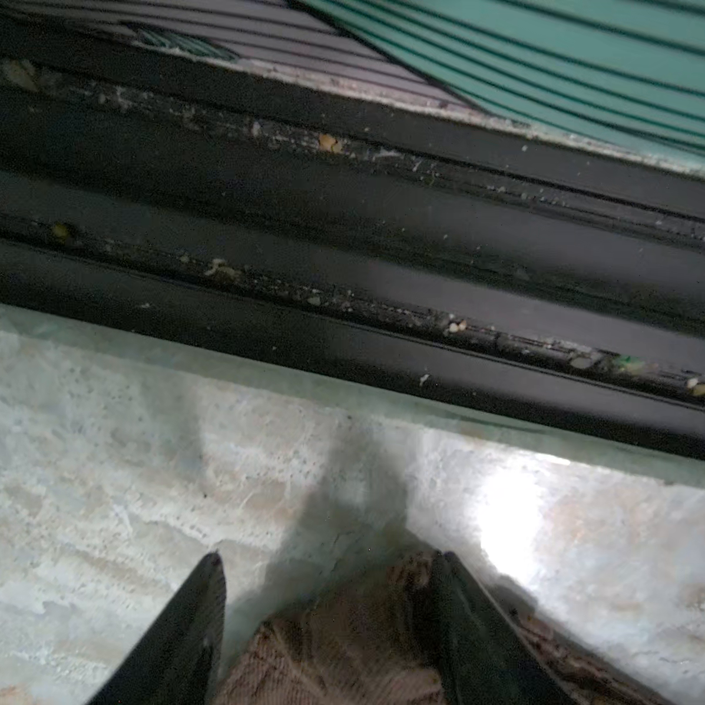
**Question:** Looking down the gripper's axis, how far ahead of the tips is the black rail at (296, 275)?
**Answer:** 4.7 centimeters or so.

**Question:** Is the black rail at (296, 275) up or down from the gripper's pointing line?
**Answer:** It's up in the gripper's frame.

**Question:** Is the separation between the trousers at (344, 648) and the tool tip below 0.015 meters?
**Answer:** Nope

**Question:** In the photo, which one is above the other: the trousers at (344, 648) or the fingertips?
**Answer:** The fingertips appear above the trousers at (344, 648) in the photo.

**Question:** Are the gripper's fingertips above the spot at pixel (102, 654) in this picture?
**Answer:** Yep.

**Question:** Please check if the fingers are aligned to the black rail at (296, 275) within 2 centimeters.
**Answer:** Nope

